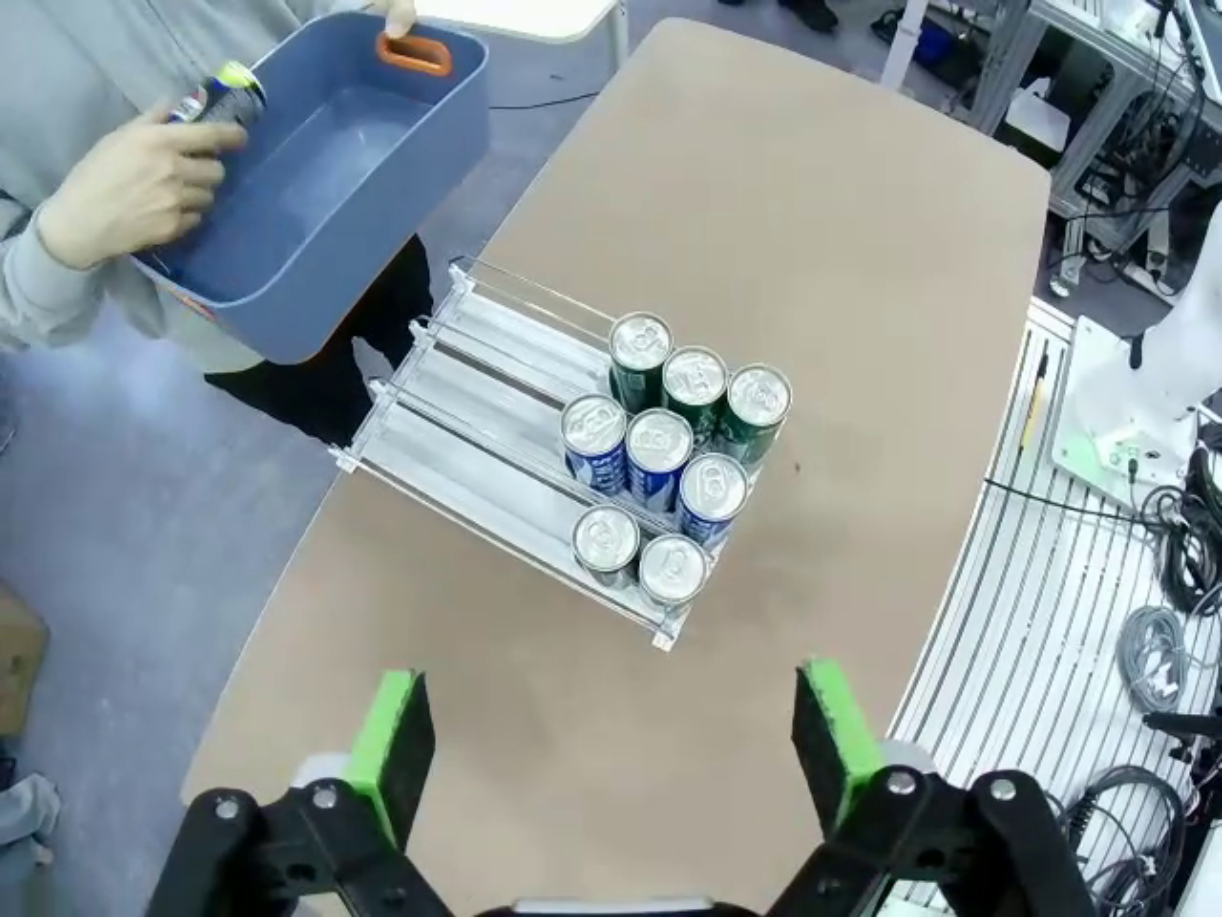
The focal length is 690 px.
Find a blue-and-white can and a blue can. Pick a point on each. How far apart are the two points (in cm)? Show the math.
Blue-and-white can: pixel (715, 488), depth ≈ 50.6 cm
Blue can: pixel (592, 421), depth ≈ 52.6 cm
Gap in the image plane ≈ 10.4 cm
Depth gap = 52.6 − 50.6 = 2.0 cm
Straight-line distance = √(gap in the image plane² + depth gap²) = √(10.4² + 2.0²) = 10.6 cm
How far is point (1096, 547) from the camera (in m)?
0.740
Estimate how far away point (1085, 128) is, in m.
1.352
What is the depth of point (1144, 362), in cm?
63.7
